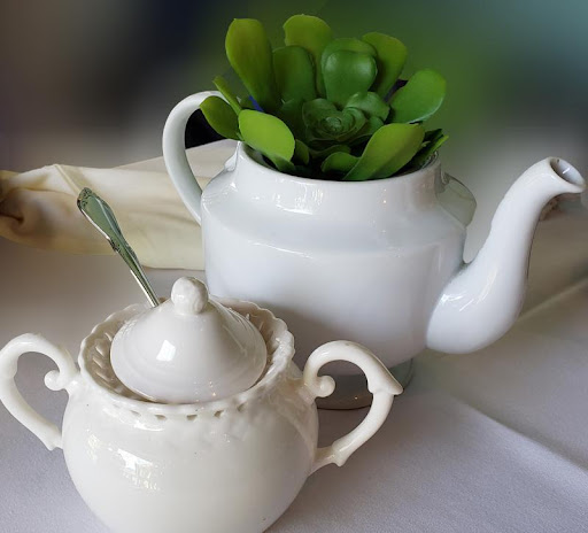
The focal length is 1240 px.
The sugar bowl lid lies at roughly 54.6 centimeters from the camera.
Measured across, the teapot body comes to 12.5 centimeters.
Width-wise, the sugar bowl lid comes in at 6.9 centimeters.
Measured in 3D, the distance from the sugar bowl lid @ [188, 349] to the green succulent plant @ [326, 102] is 15.9 centimeters.
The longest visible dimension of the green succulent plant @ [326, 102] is 12.0 centimeters.
